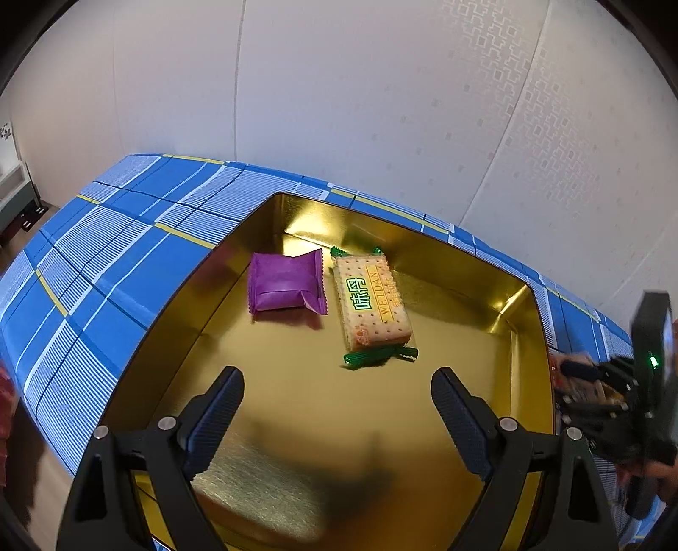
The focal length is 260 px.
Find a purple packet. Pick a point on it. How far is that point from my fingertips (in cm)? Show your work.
Where the fingertips would meet: pixel (336, 363), depth ≈ 13.1 cm
Purple packet: pixel (281, 282), depth ≈ 19.5 cm
Forward = object depth − fingertip depth = 19.5 − 13.1 = 6.4 cm
Right of the fingertips ≈ -4.2 cm
Down from the fingertips ≈ -4.5 cm
Total distance = √(forward² + right² + down²) = √(6.4² + (-4.2)² + (-4.5)²) = 8.9 cm
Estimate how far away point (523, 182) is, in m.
0.270
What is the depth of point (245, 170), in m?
0.343
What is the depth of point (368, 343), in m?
0.186
